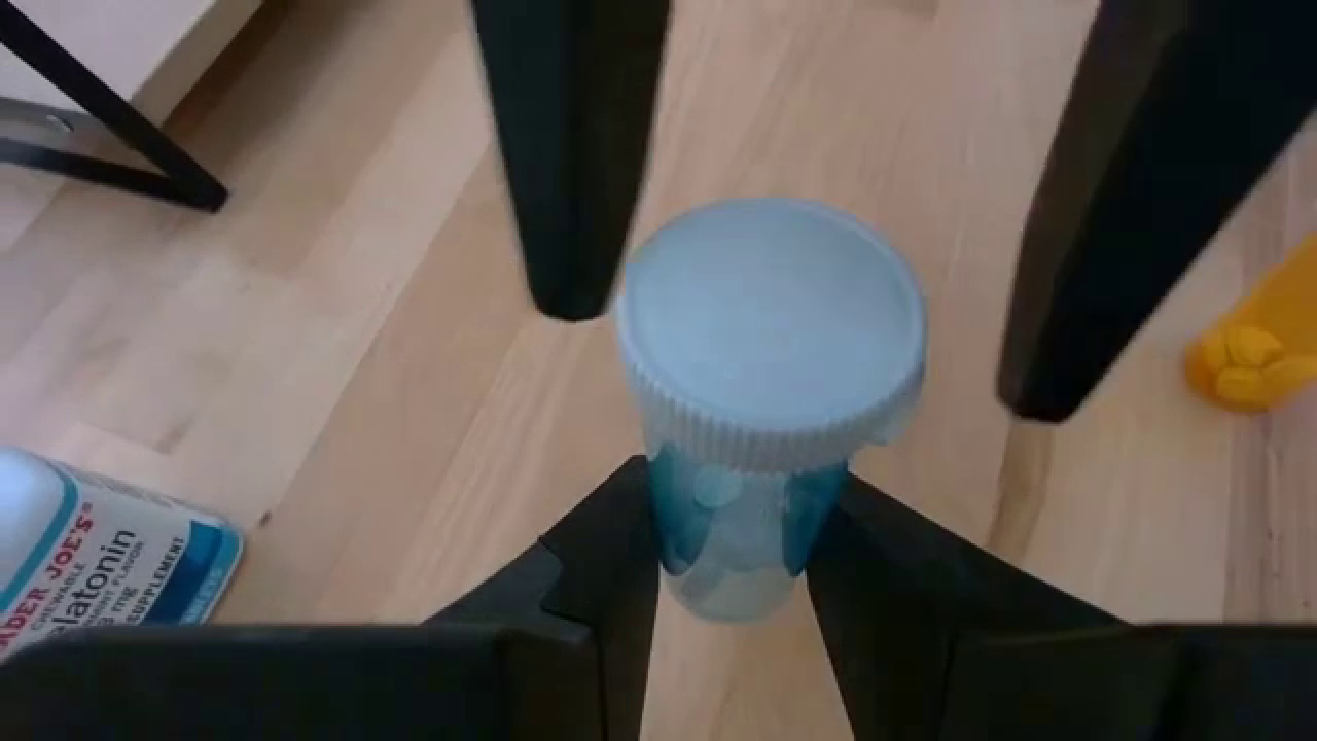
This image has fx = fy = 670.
**Question:** which direction does the white cap @ <770, 305> need to be dragged to reach the orange bottle, right or left?
Options: right | left
**Answer:** right

**Question:** Is the white cap @ <770, 305> under 1.2 cm across?
Options: No | Yes
**Answer:** No

**Question:** Depth from the camera, the white cap @ <770, 305> as reference: is the orange bottle closer or farther?
Options: farther | closer
**Answer:** farther

